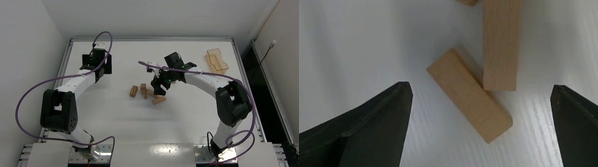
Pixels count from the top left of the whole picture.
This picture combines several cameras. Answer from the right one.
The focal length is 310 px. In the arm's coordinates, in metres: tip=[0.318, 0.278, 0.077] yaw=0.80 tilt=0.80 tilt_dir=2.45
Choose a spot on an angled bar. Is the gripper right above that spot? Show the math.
Angled bar: at (468, 94)
Spot straight below the gripper: (487, 75)
Error right in the picture ~ -0.015 m
Error up in the picture ~ -0.015 m
Picture right, in the arm's axes = (cos(yaw), sin(yaw)) = (cos(0.80), sin(0.80)) = (0.697, 0.717)
Picture up, in the arm's axes = (-sin(yaw), cos(yaw)) = (-0.717, 0.697)
Move = error right * picture right + error up * picture up = -0.015 * (0.697, 0.717) + (-0.015) * (-0.717, 0.697) = (0.000, -0.021) m
New position = tip + move = (0.318, 0.278) + (0.000, -0.021) = (0.318, 0.257) m
Length of the move = sqrt(0.000**2 + (-0.021)**2) = 0.021 m
Lined up (within 0.02 m)? 0.021 >= 0.02, so no
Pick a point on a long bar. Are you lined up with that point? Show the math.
Long bar: at (502, 38)
Spot straight below the gripper: (487, 75)
Error right in the picture ~ 0.010 m
Error up in the picture ~ 0.027 m
Picture right, in the arm's axes = (cos(yaw), sin(yaw)) = (cos(0.80), sin(0.80)) = (0.697, 0.717)
Picture up, in the arm's axes = (-sin(yaw), cos(yaw)) = (-0.717, 0.697)
Move = error right * picture right + error up * picture up = 0.010 * (0.697, 0.717) + 0.027 * (-0.717, 0.697) = (-0.012, 0.026) m
New position = tip + move = (0.318, 0.278) + (-0.012, 0.026) = (0.306, 0.304) m
Length of the move = sqrt((-0.012)**2 + 0.026**2) = 0.029 m
Lined up (within 0.02 m)? 0.029 >= 0.02, so no
